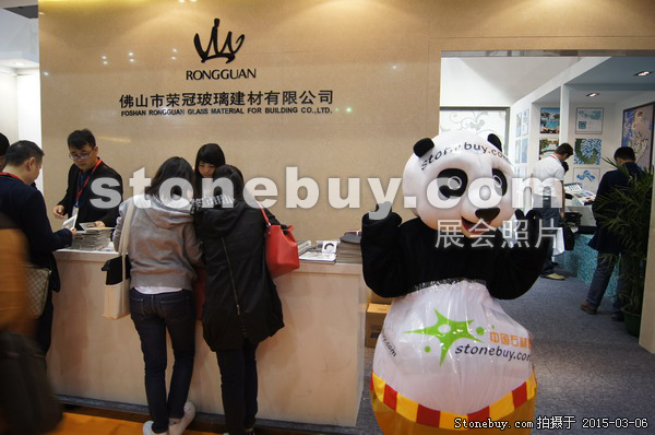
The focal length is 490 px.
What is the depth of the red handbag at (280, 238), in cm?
253.0
